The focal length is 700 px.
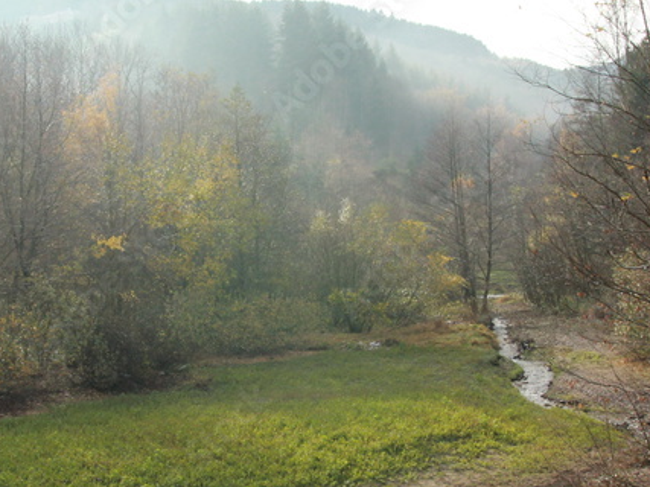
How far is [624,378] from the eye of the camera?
678 inches

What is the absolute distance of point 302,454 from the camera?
464 inches

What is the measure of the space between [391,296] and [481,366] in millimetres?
8225

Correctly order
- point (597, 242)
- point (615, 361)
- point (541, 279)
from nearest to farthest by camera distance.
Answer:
point (597, 242), point (615, 361), point (541, 279)

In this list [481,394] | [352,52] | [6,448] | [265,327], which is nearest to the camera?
[6,448]

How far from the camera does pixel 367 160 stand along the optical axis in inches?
2338

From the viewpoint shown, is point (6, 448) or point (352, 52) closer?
point (6, 448)

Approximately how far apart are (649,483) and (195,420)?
7794mm

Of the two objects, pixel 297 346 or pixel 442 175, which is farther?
pixel 442 175

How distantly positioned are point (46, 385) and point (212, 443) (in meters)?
5.58

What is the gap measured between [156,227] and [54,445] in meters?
11.7

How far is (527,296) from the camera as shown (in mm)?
33170

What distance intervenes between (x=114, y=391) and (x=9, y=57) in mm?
12352

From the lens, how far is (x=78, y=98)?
26.7 meters

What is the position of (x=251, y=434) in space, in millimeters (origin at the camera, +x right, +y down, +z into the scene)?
(-1368, 3506, 12672)

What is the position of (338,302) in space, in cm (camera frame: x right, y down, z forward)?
(45, 239, 2849)

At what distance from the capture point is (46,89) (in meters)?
20.7

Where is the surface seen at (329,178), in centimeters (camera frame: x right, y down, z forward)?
(11, -370, 4134)

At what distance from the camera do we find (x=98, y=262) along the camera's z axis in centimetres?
1926

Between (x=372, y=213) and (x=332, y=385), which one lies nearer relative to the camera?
(x=332, y=385)

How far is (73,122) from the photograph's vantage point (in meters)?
23.5

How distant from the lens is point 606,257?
368 inches

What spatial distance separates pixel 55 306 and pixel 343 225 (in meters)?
15.9
